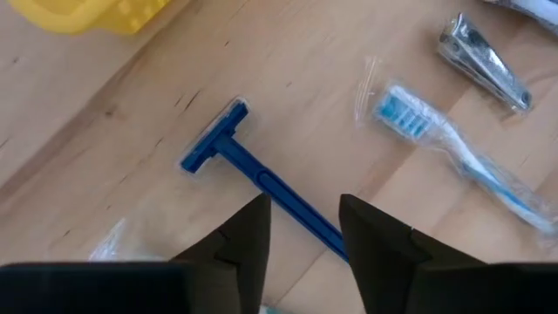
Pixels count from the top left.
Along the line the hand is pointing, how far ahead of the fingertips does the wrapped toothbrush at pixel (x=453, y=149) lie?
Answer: 63 mm
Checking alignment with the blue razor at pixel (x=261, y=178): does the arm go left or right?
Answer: left
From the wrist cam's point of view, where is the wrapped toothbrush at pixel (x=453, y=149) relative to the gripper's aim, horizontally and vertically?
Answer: 93 mm right, 4 mm up
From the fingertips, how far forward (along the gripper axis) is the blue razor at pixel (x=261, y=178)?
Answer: 26 mm
